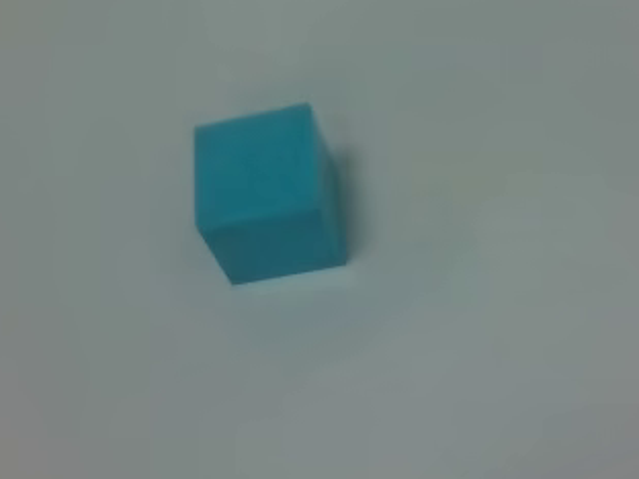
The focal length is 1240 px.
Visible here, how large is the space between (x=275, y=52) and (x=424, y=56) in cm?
5.5

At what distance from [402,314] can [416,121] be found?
0.237 ft

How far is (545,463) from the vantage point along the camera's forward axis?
353 mm

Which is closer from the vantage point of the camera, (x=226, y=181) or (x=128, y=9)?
(x=226, y=181)

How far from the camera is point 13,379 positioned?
0.401 metres

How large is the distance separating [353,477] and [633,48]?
0.563ft

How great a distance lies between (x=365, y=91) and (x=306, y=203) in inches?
3.30

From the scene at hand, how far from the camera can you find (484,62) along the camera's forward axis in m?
0.427

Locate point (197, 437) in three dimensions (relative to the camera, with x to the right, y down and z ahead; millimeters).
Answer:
(-37, 59, 378)

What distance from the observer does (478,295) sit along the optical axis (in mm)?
383

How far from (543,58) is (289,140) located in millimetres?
104

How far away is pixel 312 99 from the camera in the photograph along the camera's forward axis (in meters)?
0.435

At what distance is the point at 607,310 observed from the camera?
373 mm

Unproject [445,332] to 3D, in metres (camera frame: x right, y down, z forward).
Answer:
(0.038, 0.028, 0.379)

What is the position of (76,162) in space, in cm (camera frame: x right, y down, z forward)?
(-8.7, -2.7, 44.2)

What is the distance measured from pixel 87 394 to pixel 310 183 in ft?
0.327

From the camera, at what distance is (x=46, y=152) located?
1.466ft

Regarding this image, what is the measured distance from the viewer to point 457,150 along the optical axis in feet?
1.347

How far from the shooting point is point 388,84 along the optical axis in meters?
0.430
